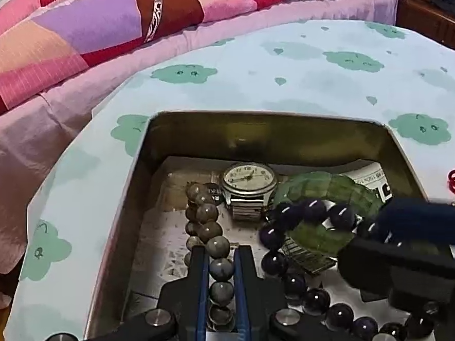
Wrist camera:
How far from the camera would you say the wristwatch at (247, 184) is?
18 centimetres

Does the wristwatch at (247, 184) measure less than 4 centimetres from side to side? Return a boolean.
True

